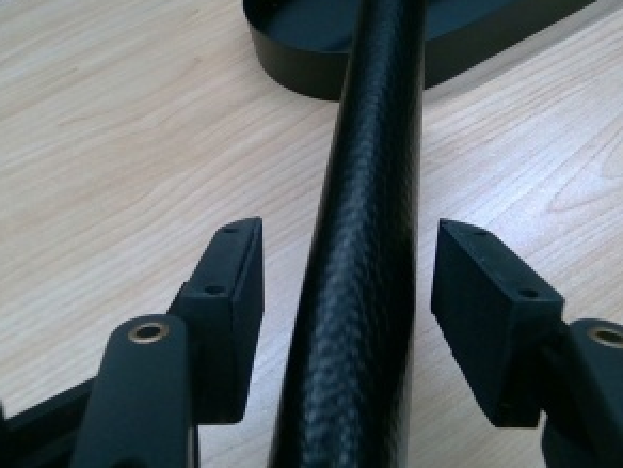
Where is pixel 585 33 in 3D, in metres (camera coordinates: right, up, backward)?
(0.152, 0.111, -0.256)

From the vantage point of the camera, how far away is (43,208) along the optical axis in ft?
0.801

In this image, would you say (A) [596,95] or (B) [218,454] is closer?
(B) [218,454]

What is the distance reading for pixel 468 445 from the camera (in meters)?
0.149

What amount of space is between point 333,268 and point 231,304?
0.064 feet

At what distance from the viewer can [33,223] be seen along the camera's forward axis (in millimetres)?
239

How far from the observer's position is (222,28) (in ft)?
1.052

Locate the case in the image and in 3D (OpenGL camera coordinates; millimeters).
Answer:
(365,238), at (10, -1, -86)

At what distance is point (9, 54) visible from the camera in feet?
1.151

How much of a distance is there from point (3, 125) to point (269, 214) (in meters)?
0.208

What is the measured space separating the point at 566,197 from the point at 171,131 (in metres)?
0.205

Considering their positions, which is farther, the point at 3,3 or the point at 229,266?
the point at 3,3

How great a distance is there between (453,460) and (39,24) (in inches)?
16.75

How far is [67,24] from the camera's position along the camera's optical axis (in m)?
0.363

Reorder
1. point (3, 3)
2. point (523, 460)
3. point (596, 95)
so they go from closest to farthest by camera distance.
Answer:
point (523, 460) < point (596, 95) < point (3, 3)

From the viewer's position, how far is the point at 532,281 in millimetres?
77

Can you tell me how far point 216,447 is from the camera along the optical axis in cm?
16.0

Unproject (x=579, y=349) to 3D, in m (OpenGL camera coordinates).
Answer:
(0.038, -0.016, -0.066)
